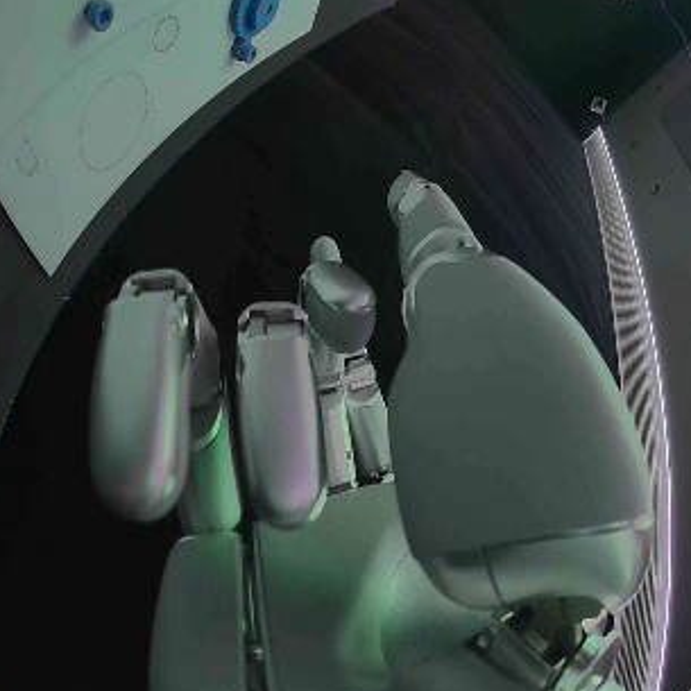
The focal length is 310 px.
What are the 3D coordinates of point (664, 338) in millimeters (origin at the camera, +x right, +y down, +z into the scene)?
(1583, 26, 985)

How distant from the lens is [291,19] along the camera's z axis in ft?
0.952

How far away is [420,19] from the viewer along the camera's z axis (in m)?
1.164

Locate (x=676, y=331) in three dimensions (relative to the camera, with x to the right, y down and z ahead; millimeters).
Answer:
(1616, 1, 929)

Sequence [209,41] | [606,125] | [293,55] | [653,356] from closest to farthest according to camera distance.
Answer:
[209,41] → [293,55] → [653,356] → [606,125]

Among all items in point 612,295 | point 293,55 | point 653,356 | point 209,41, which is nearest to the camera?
point 209,41

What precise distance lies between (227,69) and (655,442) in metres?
1.737

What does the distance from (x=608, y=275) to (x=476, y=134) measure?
4.107ft

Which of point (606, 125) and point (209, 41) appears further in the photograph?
point (606, 125)

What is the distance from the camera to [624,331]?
1233 millimetres

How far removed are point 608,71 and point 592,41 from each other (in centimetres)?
29.1

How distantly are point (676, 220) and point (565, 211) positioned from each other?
30.25 inches

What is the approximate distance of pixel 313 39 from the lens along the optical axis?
0.387 meters

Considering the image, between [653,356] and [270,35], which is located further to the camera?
[653,356]

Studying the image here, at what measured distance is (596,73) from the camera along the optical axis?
5.372ft

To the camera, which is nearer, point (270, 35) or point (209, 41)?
point (209, 41)

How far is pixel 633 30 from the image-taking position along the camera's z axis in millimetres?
1198

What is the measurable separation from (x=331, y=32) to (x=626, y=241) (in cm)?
208.8

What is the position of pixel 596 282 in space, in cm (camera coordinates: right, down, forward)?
(144.4, -26.7, 135.7)

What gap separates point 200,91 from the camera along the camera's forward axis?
24.4 cm

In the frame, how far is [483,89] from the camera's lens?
1.255 m

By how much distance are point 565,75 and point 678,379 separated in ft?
7.745

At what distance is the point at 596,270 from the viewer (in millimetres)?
1390
